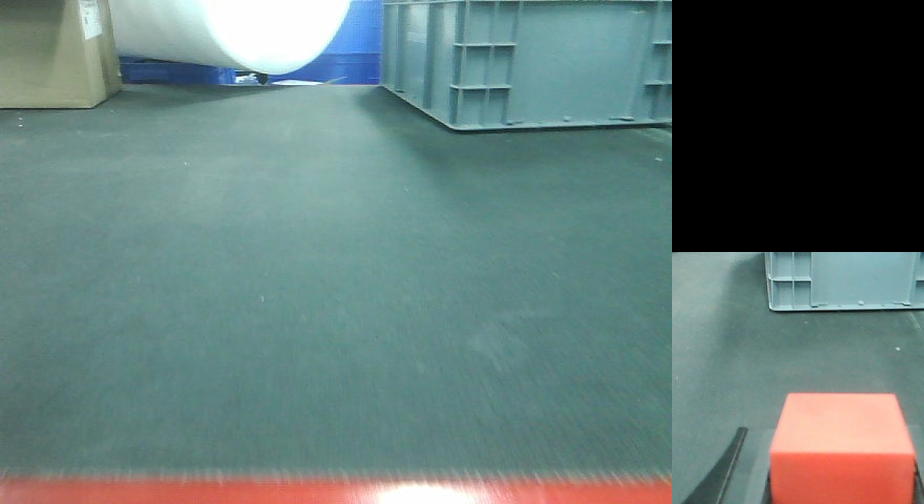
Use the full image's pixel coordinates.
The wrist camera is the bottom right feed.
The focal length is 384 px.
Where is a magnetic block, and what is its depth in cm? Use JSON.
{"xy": [842, 471], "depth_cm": 8.7}
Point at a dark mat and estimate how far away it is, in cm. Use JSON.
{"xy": [683, 353], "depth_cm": 64.5}
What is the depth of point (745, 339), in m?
0.70
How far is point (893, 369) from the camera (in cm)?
63.5
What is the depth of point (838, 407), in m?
0.11
